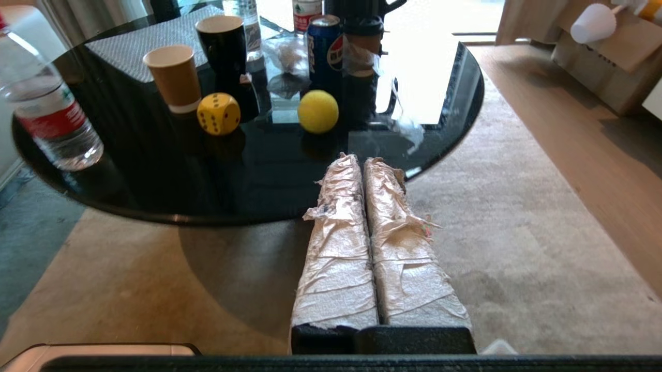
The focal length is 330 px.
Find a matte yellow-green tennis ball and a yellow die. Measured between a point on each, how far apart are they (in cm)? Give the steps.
Matte yellow-green tennis ball: pixel (317, 111), depth ≈ 51.4 cm
Yellow die: pixel (218, 114), depth ≈ 52.2 cm
Gap in the image plane ≈ 15.6 cm
Depth gap = 52.2 - 51.4 = 0.8 cm
Total distance = √(gap in the image plane² + depth gap²) = √(15.6² + 0.8²) = 15.6 cm
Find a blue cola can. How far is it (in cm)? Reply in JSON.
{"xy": [325, 51], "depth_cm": 60.9}
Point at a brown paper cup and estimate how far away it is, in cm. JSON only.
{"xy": [172, 78], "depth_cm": 55.1}
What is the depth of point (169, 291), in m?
0.836
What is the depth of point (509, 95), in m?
1.473
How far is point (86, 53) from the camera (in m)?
0.783
